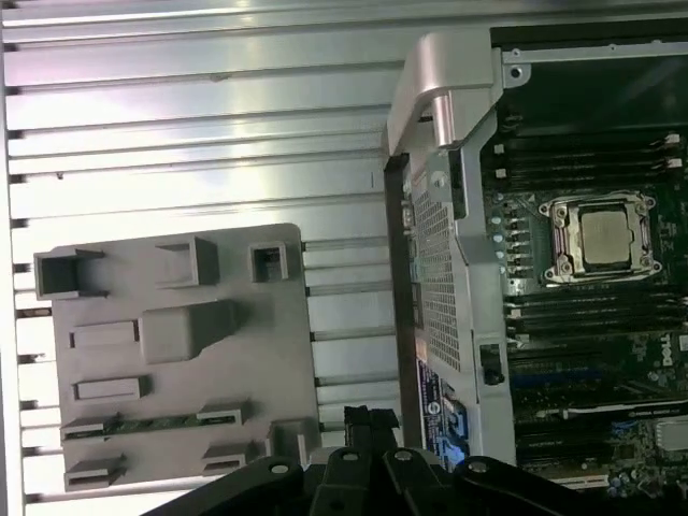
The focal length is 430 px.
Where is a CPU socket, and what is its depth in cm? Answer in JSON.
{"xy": [600, 231], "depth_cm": 35.5}
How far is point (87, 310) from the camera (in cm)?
36.3
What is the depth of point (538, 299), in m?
0.358
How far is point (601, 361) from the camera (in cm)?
35.8
